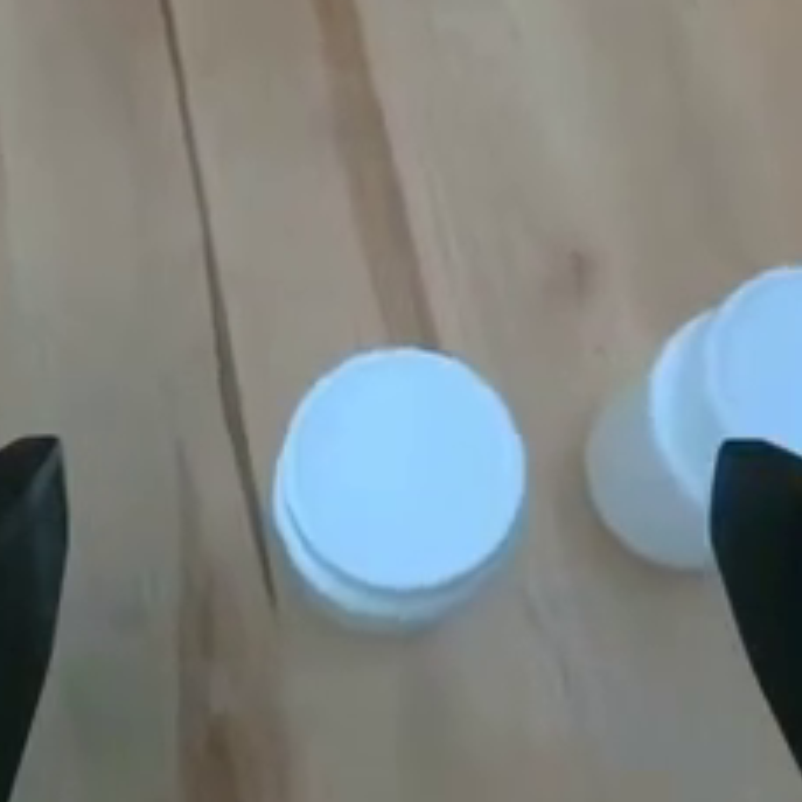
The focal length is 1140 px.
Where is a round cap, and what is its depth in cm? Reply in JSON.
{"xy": [404, 450], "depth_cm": 17.2}
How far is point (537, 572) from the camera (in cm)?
23.4
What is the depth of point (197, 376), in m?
0.251
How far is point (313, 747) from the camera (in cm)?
22.3
